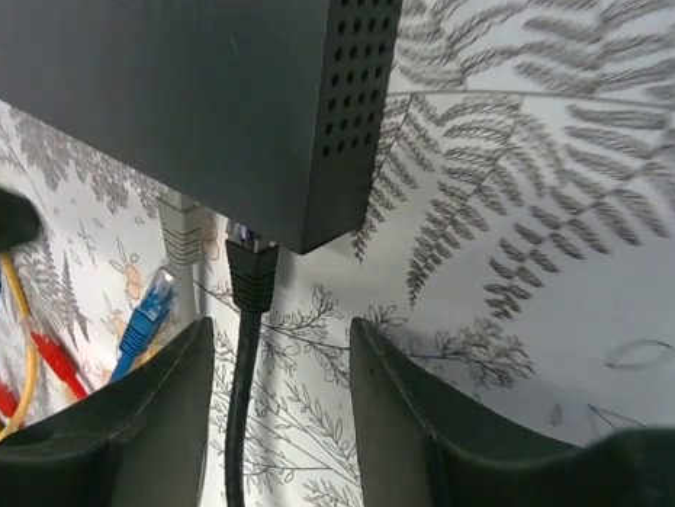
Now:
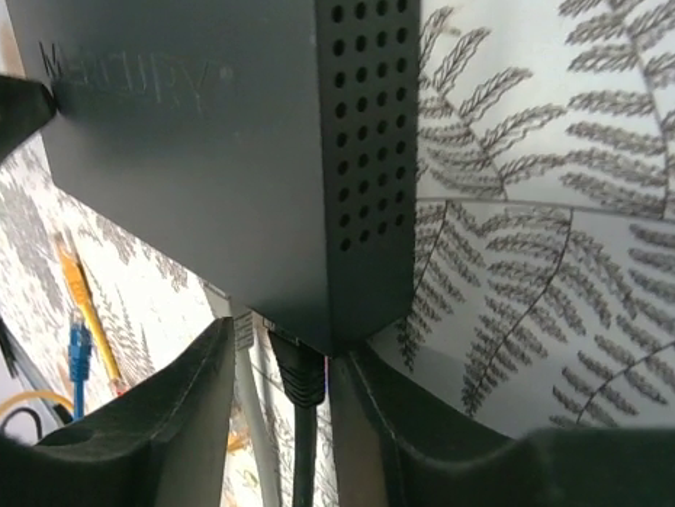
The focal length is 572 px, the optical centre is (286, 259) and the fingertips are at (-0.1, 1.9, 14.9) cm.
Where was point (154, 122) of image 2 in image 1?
[135, 25]
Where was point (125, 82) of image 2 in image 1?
out of view
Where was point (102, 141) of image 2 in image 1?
[63, 46]
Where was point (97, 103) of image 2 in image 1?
[63, 0]
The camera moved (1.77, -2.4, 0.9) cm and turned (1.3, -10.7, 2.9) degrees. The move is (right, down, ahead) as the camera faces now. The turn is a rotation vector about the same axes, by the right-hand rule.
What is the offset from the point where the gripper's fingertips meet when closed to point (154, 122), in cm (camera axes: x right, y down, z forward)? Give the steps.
Same point in image 1: (135, 25)
Lens distortion: small
Corrected for the turn = (135, 25) rotated by (-1.3, 10.7, -2.9) degrees = (235, 52)
Parallax in x = 235 - 154 = 81 px
Pixels from centre = 235 - 286 = -51 px
Depth = (focal length * move right - pixels from centre * move ahead) / parallax = (572 * 1.77 - (-51) * 0.9) / 81 = (1012.44 - (-45.9)) / 81 = 1058.34 / 81 = 13.1 cm
Right of the camera = (x - centre x) * depth / focal length = (154 - 286) * 13.1 / 572 = -3.0 cm
Down from the camera = (y - centre y) * depth / focal length = (122 - 259) * 13.1 / 572 = -3.1 cm
From the fingertips = (right, down, depth) - fingertips = (-3.0, -3.1, 13.1) - (-0.1, 1.9, 14.9) = (-2.9, -5.0, -1.8) cm
Between the fingers? no
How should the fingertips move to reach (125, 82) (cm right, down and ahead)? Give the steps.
Same point in image 1: out of view, so can't triangulate
Estimated depth ~ 14.4 cm
Right of the camera = (x - centre x) * depth / focal length = (125 - 286) * 14.4 / 572 = -4.1 cm
Down from the camera = (y - centre y) * depth / focal length = (82 - 259) * 14.4 / 572 = -4.5 cm
From the fingertips = (right, down, depth) - fingertips = (-4.1, -4.5, 14.4) - (-0.1, 1.9, 14.9) = (-4.0, -6.4, -0.5) cm
Between the fingers? no
